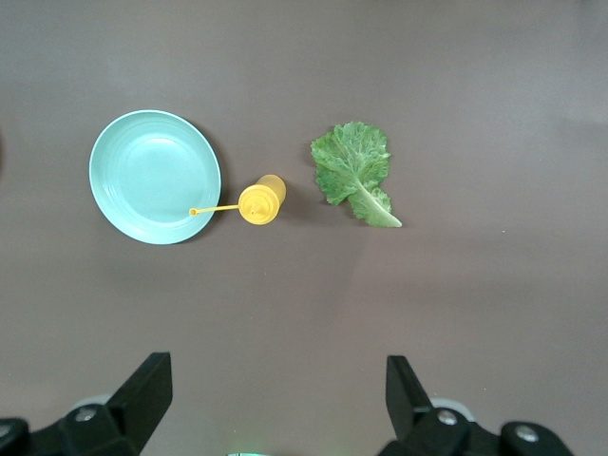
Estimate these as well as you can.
Estimate, in the real 3D scene, the distance from the point at <540, 68> to the point at <478, 365>. In inches, please. Return JSON.
=> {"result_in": 19}
Estimate, in the real 3D scene, the distance from the point at <380, 66> to the point at <7, 295>. In inches, please. Return JSON.
=> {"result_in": 28}
Estimate, in the real 3D scene, the distance from the point at <285, 95> to the point at <487, 315>. In inches, please. Return JSON.
=> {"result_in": 19}
Camera-to-point at <540, 68> range, in inches? Return JSON.
=> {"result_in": 20}
